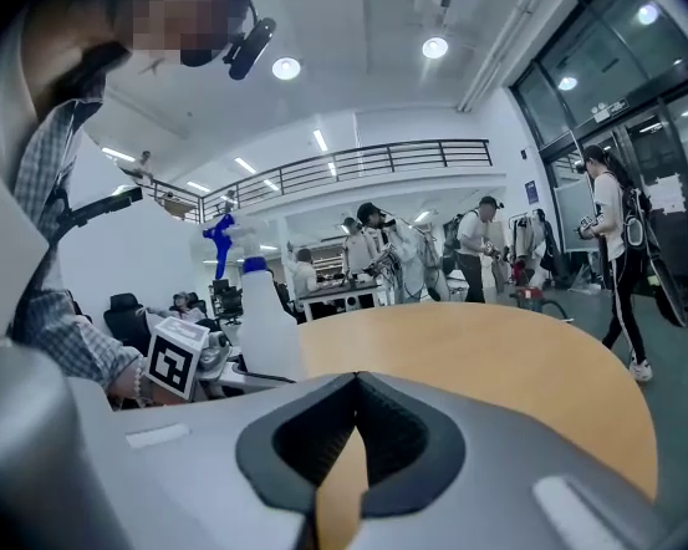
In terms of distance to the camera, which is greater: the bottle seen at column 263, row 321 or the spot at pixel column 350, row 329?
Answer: The spot at pixel column 350, row 329
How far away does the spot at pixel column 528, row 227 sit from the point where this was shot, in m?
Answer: 2.347 meters
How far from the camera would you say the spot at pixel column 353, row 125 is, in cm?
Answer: 356.3 centimeters
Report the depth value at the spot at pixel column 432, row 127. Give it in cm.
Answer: 323.3 centimeters
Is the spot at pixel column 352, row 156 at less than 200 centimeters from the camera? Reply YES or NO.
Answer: NO
